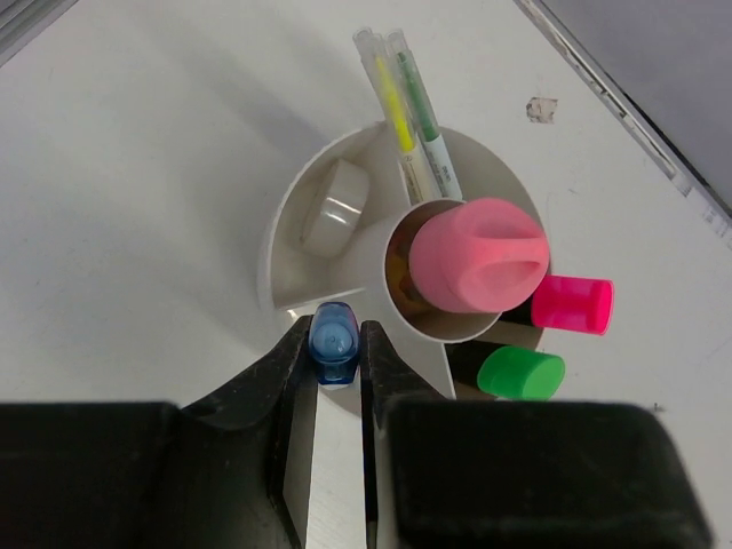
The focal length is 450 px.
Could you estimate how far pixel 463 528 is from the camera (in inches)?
1.14

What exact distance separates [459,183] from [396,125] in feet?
0.20

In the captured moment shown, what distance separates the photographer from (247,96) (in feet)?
0.94

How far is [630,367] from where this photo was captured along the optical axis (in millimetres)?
370

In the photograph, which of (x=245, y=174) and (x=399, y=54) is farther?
(x=245, y=174)

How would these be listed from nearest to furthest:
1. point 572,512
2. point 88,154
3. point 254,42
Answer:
point 572,512 < point 88,154 < point 254,42

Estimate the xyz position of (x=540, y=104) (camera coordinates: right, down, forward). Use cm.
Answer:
(14.5, -13.8, 35.4)

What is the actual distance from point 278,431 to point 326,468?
238 millimetres

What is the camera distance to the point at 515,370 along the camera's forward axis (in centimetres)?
19.2

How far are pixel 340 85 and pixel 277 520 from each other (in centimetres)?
28.7

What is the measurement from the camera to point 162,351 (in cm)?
26.4

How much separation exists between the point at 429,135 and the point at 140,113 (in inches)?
6.93

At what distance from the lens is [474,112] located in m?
0.34

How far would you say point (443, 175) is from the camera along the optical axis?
218 millimetres

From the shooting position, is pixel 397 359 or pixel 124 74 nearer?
pixel 397 359

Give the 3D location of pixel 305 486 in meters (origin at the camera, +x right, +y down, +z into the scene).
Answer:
(-0.012, 0.050, 0.108)

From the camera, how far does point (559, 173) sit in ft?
1.17
